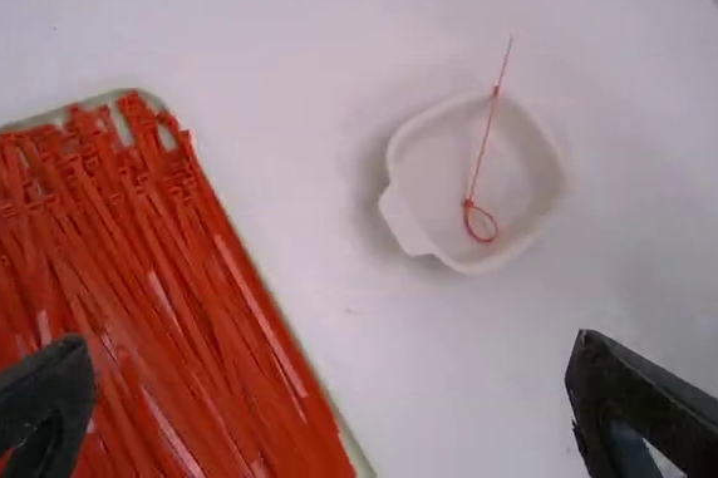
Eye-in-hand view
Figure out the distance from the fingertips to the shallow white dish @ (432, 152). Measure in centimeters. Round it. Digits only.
40
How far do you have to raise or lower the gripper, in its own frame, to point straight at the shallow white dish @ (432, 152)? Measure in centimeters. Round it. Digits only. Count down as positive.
11
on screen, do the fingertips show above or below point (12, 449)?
above
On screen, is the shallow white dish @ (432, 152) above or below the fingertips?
above
